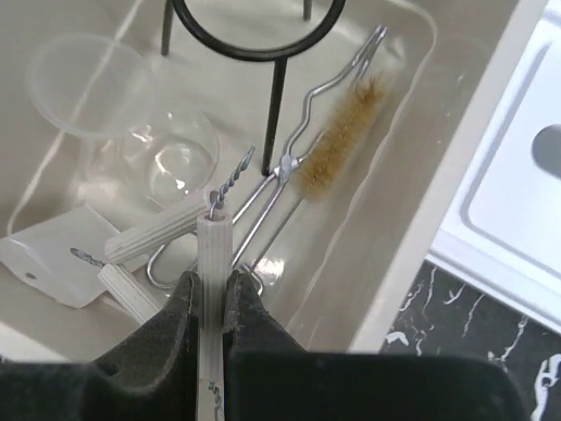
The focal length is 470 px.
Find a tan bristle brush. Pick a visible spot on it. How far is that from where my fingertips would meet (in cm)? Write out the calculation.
Where the fingertips would meet: at (217, 283), depth: about 14.9 cm
Tan bristle brush: at (354, 113), depth: about 32.0 cm
Forward = object depth - fingertip depth = 32.0 - 14.9 = 17.1 cm
Right of the fingertips: about 8.4 cm
Down from the fingertips: about -9.5 cm
Distance = sqrt(forward^2 + right^2 + down^2) = sqrt(17.1^2 + 8.4^2 + (-9.5)^2) = 21.3 cm
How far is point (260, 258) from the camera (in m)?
0.32
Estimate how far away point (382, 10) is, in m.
0.31
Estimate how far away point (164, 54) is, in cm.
33.2
